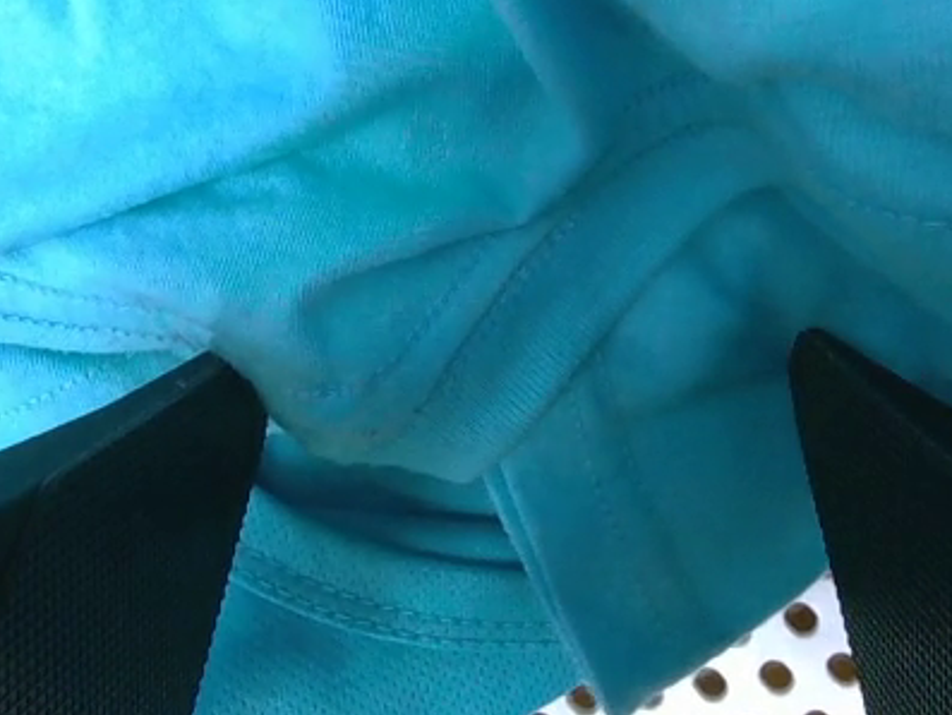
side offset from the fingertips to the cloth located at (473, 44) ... Left 0.5 cm
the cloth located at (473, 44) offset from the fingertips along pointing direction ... 1.3 cm
